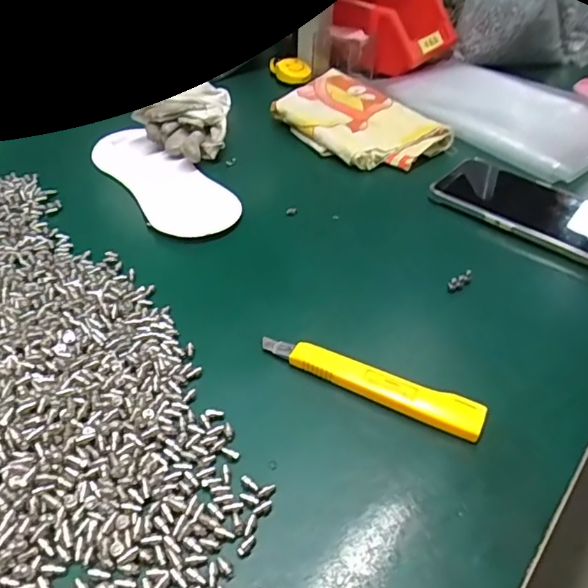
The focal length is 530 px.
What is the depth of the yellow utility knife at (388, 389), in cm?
30.7
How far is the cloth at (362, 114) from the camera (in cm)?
54.7
